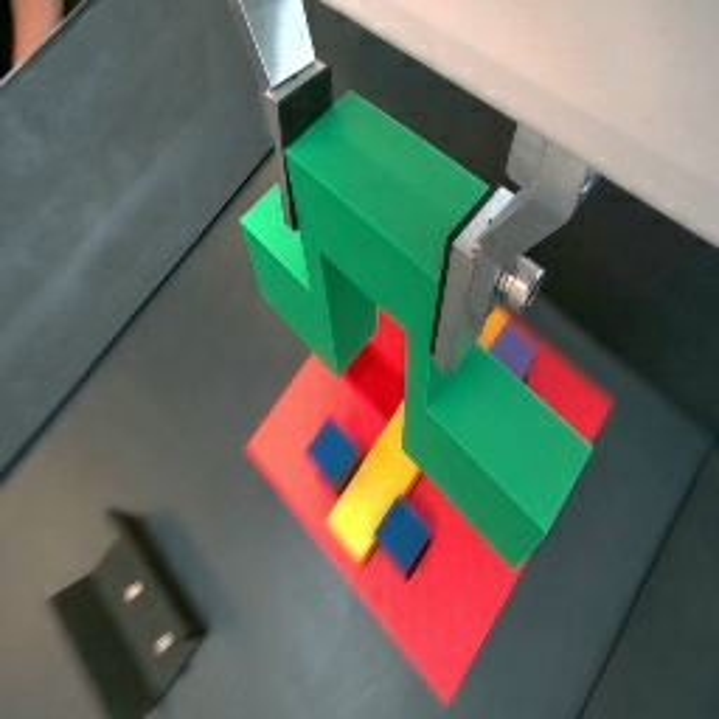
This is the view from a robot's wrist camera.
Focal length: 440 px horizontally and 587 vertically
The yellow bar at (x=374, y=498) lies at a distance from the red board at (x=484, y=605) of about 0.11 meters.
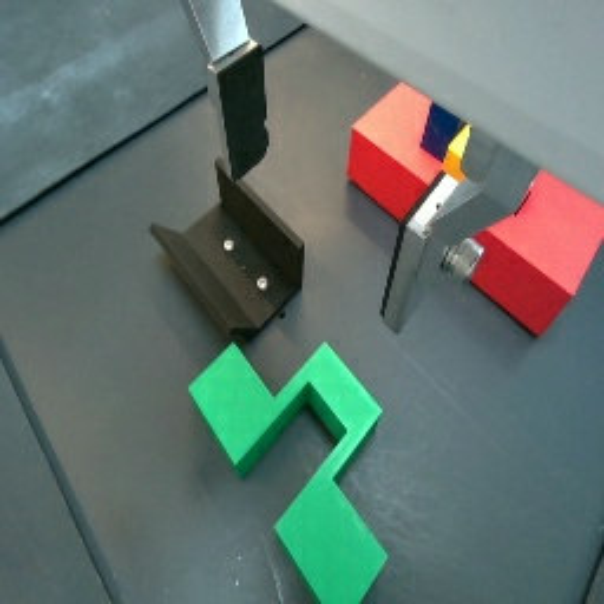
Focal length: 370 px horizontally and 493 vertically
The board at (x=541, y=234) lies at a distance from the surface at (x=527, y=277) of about 0.03 meters.
